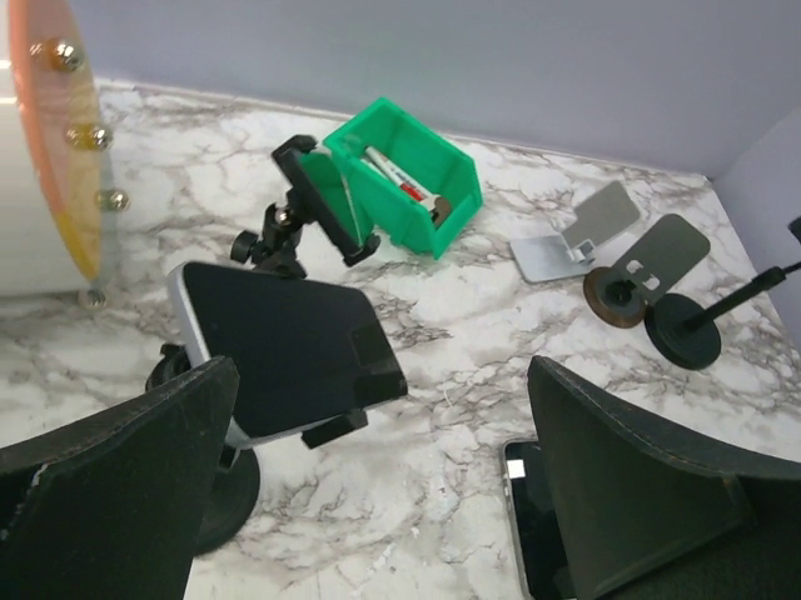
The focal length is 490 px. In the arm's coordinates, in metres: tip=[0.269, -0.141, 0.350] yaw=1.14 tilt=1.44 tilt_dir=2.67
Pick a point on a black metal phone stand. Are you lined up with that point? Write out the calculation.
Black metal phone stand: at (284, 218)
Where the gripper would land if lowered vertically: (337, 440)
Offset right in the image ≈ -0.039 m
Offset up in the image ≈ 0.163 m
Image right, in the arm's axes = (cos(yaw), sin(yaw)) = (cos(1.14), sin(1.14)) = (0.418, 0.909)
Image up, in the arm's axes = (-sin(yaw), cos(yaw)) = (-0.909, 0.418)
Move = offset right × image right + offset up × image up = -0.039 × (0.418, 0.909) + 0.163 × (-0.909, 0.418) = (-0.164, 0.033) m
Goal = tip + move = (0.269, -0.141) + (-0.164, 0.033) = (0.105, -0.108) m
Distance to move = √((-0.164)² + 0.033²) = 0.167 m
Lined up (within 0.02 m)? 0.167 ≥ 0.02, so no
